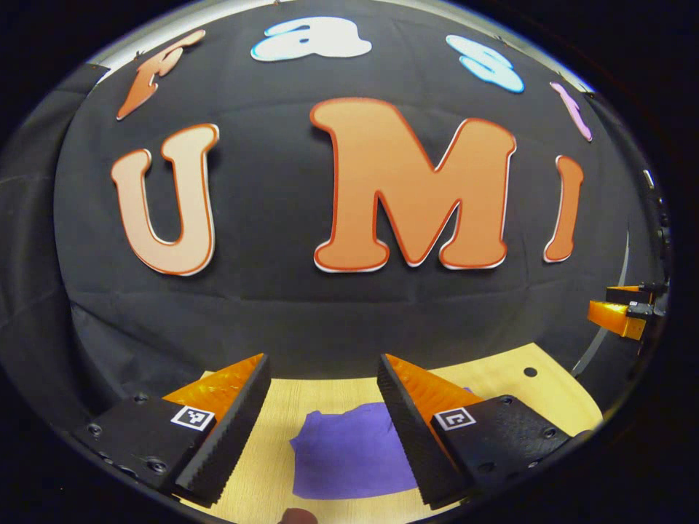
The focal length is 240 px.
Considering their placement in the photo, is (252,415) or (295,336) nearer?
(252,415)

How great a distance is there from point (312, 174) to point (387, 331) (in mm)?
364

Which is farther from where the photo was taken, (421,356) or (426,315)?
(421,356)

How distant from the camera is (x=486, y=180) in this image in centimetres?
32.1

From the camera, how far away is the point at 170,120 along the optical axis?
0.849 ft

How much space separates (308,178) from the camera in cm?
31.9

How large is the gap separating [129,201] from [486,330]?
2.969ft

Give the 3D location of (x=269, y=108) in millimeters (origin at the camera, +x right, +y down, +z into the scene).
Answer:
(-114, -275, 274)

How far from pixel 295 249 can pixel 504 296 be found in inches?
18.87

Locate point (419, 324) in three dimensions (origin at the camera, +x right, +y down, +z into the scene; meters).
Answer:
(0.149, 0.147, 0.454)

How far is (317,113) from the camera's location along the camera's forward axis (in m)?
0.276

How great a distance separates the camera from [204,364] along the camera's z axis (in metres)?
0.480

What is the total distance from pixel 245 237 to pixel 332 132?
0.231 meters

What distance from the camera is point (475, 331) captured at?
0.503 metres

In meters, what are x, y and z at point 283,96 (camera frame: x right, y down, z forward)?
(-0.092, -0.300, 0.268)

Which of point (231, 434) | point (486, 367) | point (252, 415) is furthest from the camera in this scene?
point (486, 367)

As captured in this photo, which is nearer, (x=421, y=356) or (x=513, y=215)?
(x=513, y=215)

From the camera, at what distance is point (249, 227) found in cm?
34.3

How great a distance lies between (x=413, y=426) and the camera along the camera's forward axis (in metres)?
0.073

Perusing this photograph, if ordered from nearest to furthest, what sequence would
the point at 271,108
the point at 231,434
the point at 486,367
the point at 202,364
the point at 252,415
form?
the point at 231,434 < the point at 252,415 < the point at 271,108 < the point at 202,364 < the point at 486,367

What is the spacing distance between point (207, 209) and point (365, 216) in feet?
0.841

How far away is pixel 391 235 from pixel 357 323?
0.678 feet

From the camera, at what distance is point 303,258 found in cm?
36.9
